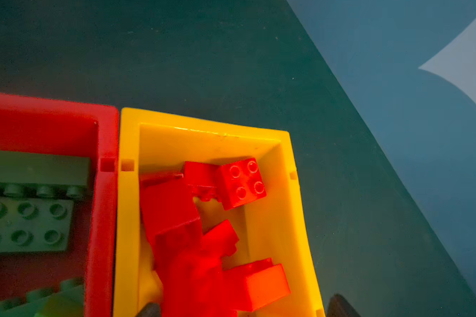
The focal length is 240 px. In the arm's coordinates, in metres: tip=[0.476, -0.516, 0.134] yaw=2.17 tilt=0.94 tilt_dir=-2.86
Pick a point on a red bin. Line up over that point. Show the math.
Red bin: pixel (106, 204)
Spot straight below the gripper: (201, 302)
Gap right in the image ≈ -0.057 m
Gap up in the image ≈ 0.044 m
Image right, in the arm's axes = (cos(yaw), sin(yaw)) = (cos(2.17), sin(2.17)) = (-0.564, 0.826)
Image up, in the arm's axes = (-sin(yaw), cos(yaw)) = (-0.826, -0.564)
Move = gap right × image right + gap up × image up = -0.057 × (-0.564, 0.826) + 0.044 × (-0.826, -0.564) = (-0.004, -0.072) m
Goal = tip + move = (0.476, -0.516) + (-0.004, -0.072) = (0.472, -0.588) m
Distance to move = √((-0.004)² + (-0.072)²) = 0.072 m
Lined up to begin with (within 0.02 m)? 0.072 ≥ 0.02, so no
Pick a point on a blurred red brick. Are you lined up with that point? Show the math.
Blurred red brick: pixel (196, 289)
Spot straight below the gripper: (201, 302)
Gap right in the image ≈ -0.003 m
Gap up in the image ≈ 0.007 m
Image right, in the arm's axes = (cos(yaw), sin(yaw)) = (cos(2.17), sin(2.17)) = (-0.564, 0.826)
Image up, in the arm's axes = (-sin(yaw), cos(yaw)) = (-0.826, -0.564)
Move = gap right × image right + gap up × image up = -0.003 × (-0.564, 0.826) + 0.007 × (-0.826, -0.564) = (-0.004, -0.006) m
Goal = tip + move = (0.476, -0.516) + (-0.004, -0.006) = (0.472, -0.522) m
Distance to move = √((-0.004)² + (-0.006)²) = 0.007 m
Lined up (within 0.02 m)? 0.007 < 0.02, so yes
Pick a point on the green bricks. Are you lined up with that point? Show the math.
Green bricks: pixel (8, 222)
Spot straight below the gripper: (201, 302)
Gap right in the image ≈ -0.113 m
Gap up in the image ≈ 0.042 m
Image right, in the arm's axes = (cos(yaw), sin(yaw)) = (cos(2.17), sin(2.17)) = (-0.564, 0.826)
Image up, in the arm's axes = (-sin(yaw), cos(yaw)) = (-0.826, -0.564)
Move = gap right × image right + gap up × image up = -0.113 × (-0.564, 0.826) + 0.042 × (-0.826, -0.564) = (0.029, -0.117) m
Goal = tip + move = (0.476, -0.516) + (0.029, -0.117) = (0.505, -0.633) m
Distance to move = √(0.029² + (-0.117)²) = 0.121 m
Lined up (within 0.02 m)? 0.121 ≥ 0.02, so no
